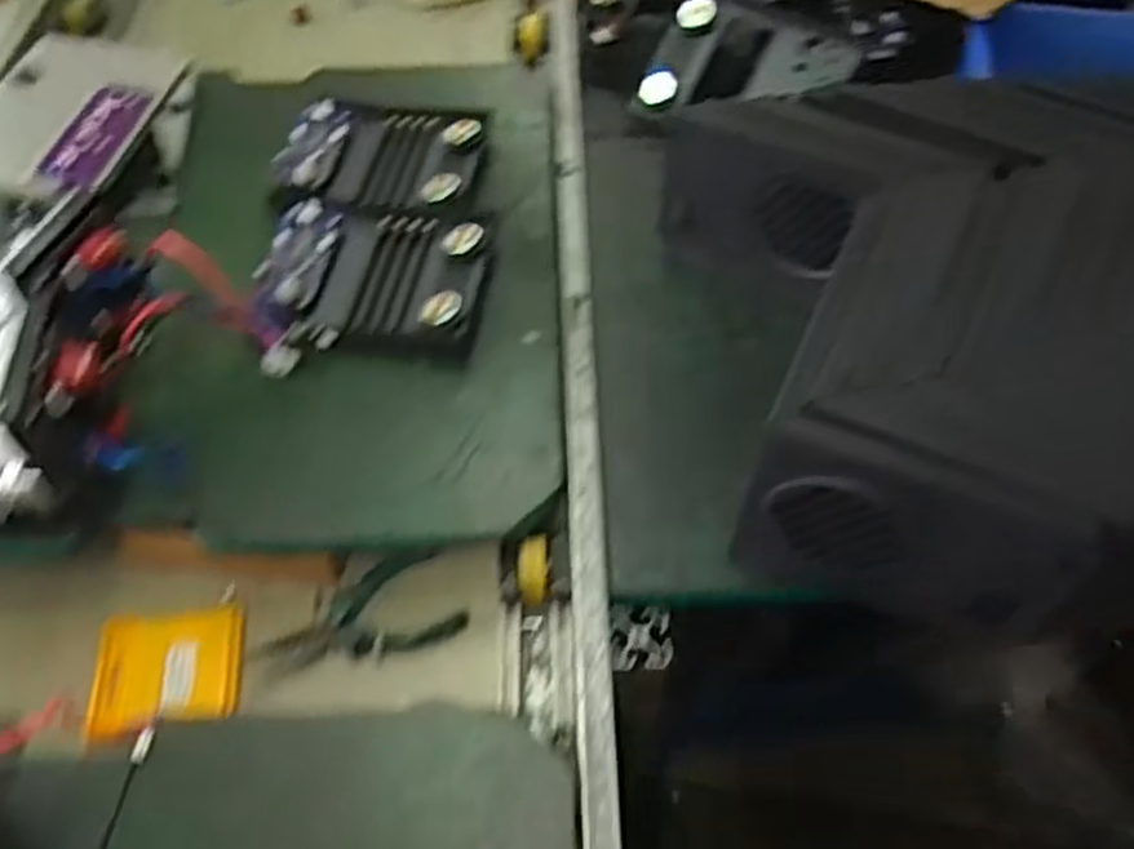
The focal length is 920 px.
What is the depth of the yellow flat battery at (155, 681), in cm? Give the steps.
Edges: (93, 673), (241, 673)
Actual span ≈ 10.6 cm
Span in pixels = 241 − 93 = 148 px
Depth = focal length × actual span / span in pixels = 920 × 10.6 / 148 = 65.9 cm
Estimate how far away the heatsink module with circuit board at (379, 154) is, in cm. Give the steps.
Edges: (273, 156), (486, 159)
Actual span ≈ 20.4 cm
Span in pixels = √((486 − 273)² + (159 − 156)²) = 213 px
Depth = focal length × actual span / span in pixels = 920 × 20.4 / 213 = 88.1 cm
